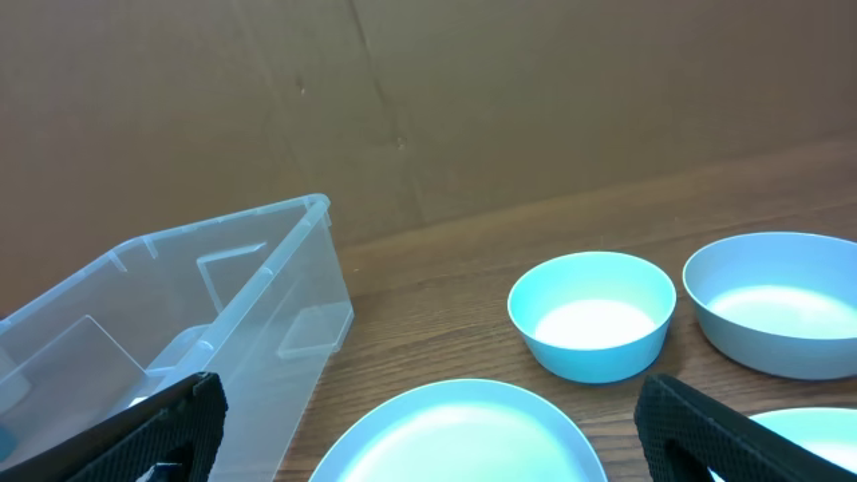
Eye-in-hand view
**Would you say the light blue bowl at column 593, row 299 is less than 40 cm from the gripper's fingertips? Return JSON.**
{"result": true}

